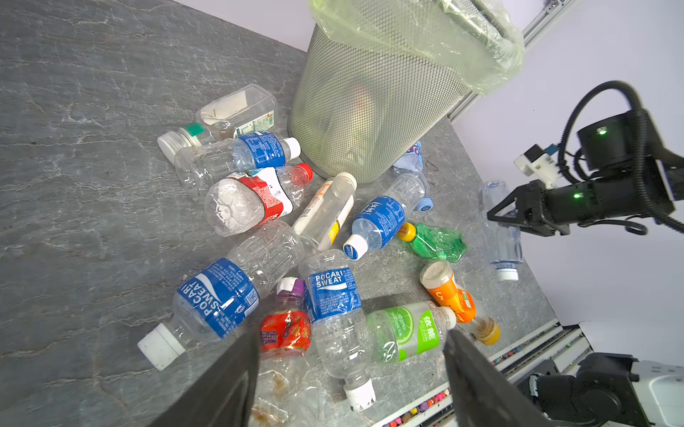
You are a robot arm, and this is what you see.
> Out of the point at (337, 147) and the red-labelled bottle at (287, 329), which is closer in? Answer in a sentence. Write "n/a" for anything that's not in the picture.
The nearer one is the red-labelled bottle at (287, 329).
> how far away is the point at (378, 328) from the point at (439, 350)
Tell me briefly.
Straight line: 15.9 centimeters.
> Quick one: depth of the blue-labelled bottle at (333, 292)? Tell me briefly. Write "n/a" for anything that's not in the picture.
Roughly 27.8 centimeters from the viewpoint.
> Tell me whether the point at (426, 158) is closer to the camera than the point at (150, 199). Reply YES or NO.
NO.
